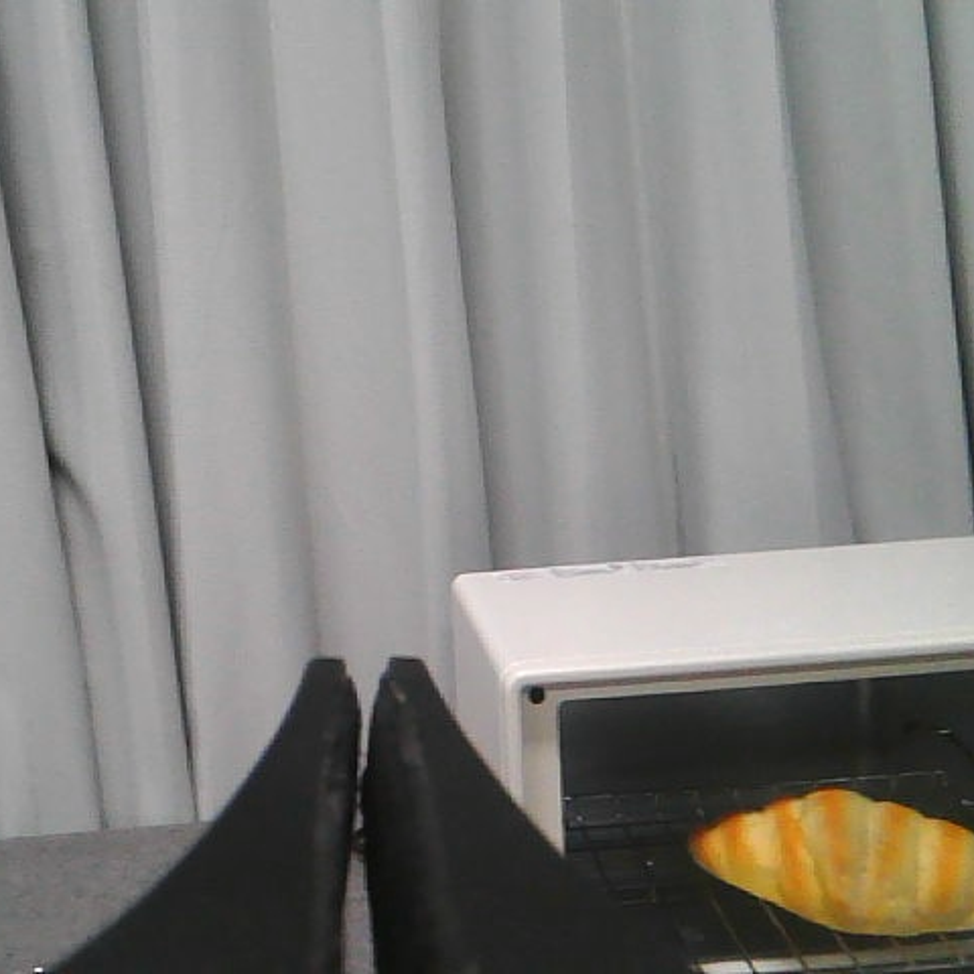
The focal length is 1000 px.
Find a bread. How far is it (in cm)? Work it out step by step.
Pixel: (857, 863)
Edges: (838, 927), (873, 800)
Apparent size = √((873 - 838)² + (927 - 800)²) = 132 px
Physical size ≈ 6.1 cm
Depth = focal length × physical size / apparent size = 1000 × 6.1 / 132 = 46.2 cm
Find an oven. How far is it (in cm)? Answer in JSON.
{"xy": [581, 670], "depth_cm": 46.4}
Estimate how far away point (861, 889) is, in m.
0.451
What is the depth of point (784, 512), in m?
0.766
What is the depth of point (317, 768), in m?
0.086
